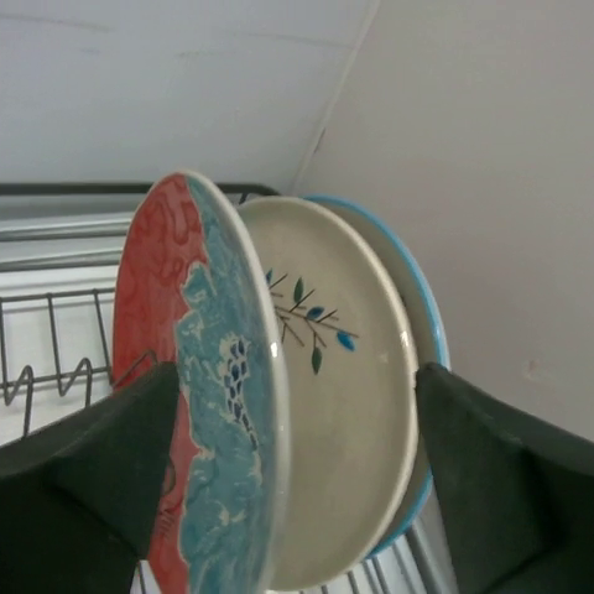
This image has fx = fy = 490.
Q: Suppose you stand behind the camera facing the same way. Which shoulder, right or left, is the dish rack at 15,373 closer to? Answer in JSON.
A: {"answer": "left"}
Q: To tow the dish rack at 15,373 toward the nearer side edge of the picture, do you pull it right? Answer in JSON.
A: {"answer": "no"}
